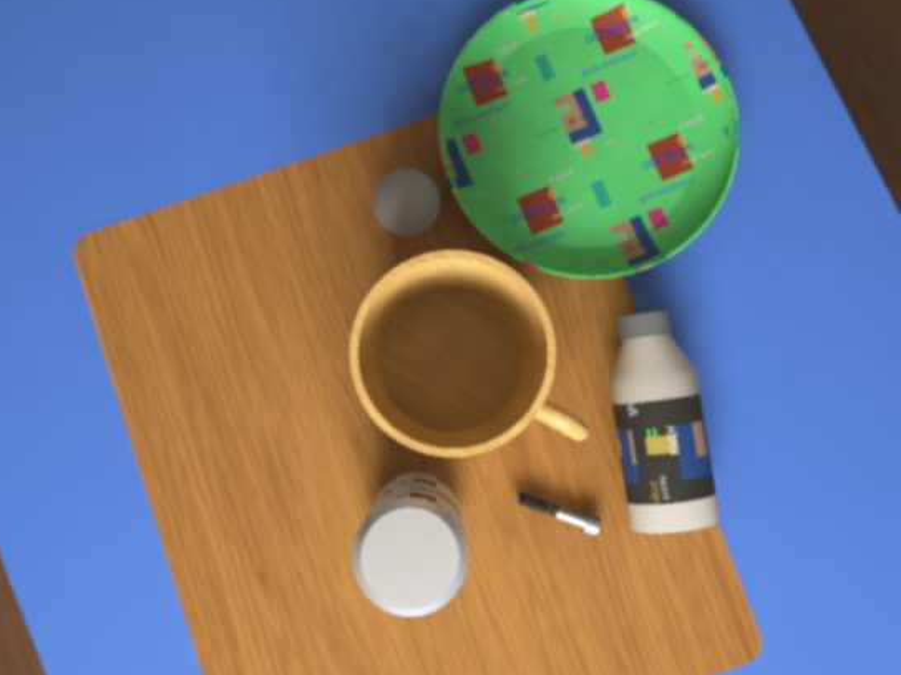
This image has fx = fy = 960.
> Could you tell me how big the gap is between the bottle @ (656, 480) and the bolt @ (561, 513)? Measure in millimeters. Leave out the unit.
17
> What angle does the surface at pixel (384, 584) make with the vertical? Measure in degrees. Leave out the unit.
90
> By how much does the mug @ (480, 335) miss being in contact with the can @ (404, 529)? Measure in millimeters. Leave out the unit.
20
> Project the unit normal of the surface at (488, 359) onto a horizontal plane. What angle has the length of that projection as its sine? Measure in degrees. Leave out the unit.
0
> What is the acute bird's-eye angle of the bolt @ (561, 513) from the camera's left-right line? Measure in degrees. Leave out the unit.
19
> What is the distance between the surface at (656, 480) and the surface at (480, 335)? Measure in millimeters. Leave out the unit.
131
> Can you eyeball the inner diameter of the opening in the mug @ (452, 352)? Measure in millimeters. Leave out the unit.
91
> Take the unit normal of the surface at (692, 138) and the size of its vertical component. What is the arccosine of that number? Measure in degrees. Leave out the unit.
3
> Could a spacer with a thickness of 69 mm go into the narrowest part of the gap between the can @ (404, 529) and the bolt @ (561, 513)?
No.
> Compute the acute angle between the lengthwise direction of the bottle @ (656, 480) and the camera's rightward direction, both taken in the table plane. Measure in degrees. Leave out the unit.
82
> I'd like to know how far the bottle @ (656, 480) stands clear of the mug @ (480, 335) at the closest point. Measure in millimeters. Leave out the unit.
29
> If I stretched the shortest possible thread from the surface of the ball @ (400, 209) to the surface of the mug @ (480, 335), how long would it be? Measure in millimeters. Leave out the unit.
28
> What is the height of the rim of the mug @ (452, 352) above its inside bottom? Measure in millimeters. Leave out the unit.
115
